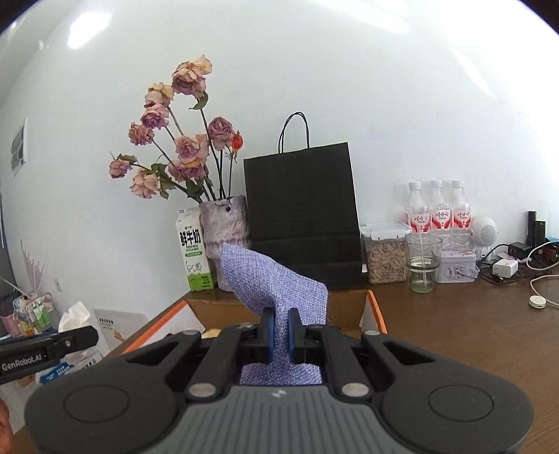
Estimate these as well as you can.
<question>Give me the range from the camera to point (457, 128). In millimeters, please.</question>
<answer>about 514 millimeters</answer>
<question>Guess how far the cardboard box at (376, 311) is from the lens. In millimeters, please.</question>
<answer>about 322 millimeters</answer>
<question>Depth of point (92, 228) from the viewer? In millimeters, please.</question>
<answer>about 918 millimeters</answer>
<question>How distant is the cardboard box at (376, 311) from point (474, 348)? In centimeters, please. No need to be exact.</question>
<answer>about 17 centimeters</answer>
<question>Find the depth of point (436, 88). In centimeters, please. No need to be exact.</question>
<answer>about 50 centimeters</answer>
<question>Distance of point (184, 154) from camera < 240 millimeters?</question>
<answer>no</answer>
